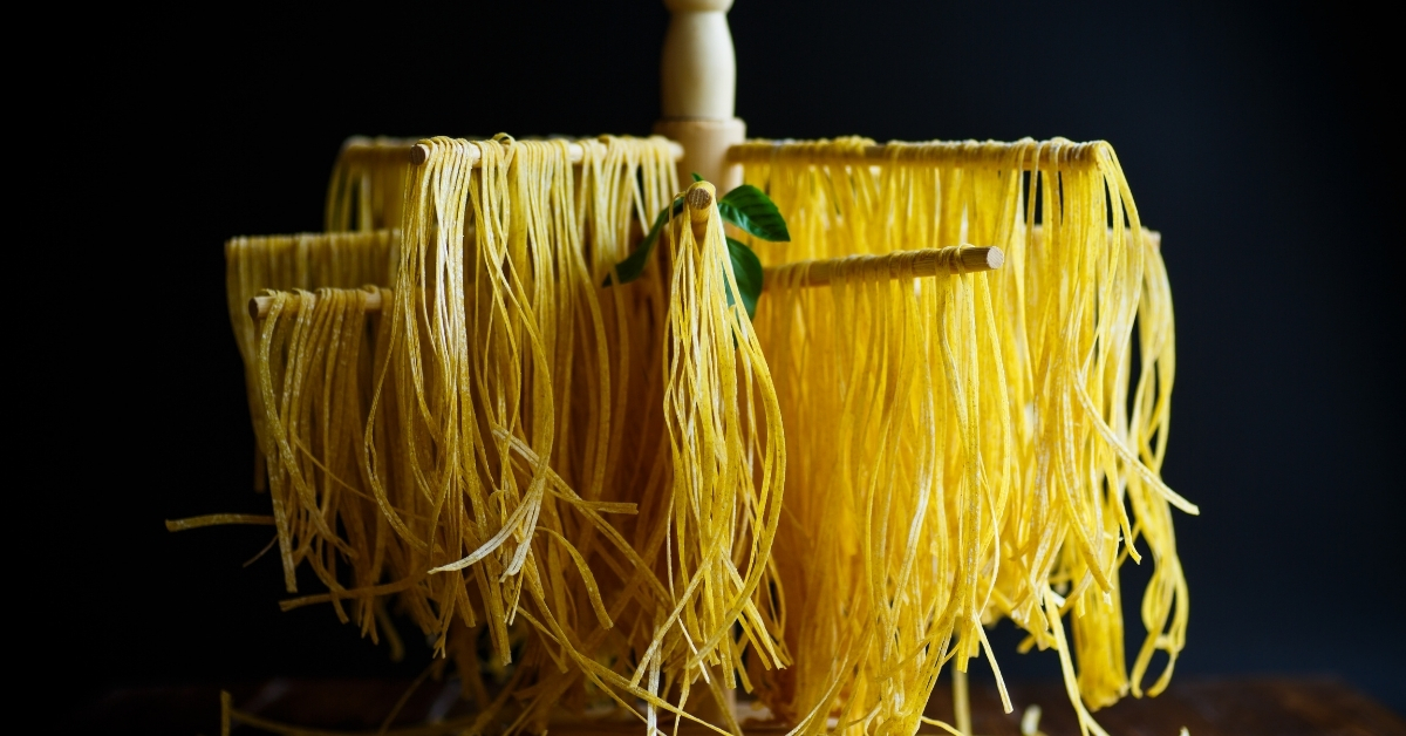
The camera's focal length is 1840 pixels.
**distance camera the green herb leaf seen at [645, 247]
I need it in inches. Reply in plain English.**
The z-distance from the camera to the green herb leaf seen at [645, 247] is 32.2 inches.

